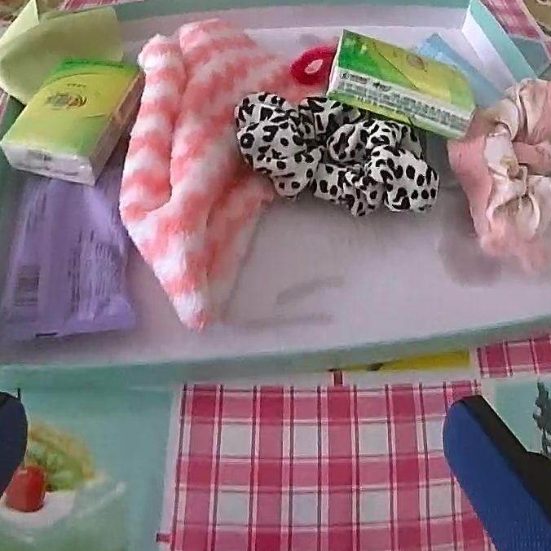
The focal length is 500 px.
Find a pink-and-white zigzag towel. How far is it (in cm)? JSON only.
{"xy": [191, 202], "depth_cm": 18.5}
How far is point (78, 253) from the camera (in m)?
0.211
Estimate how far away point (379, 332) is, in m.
0.197
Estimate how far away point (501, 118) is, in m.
0.199
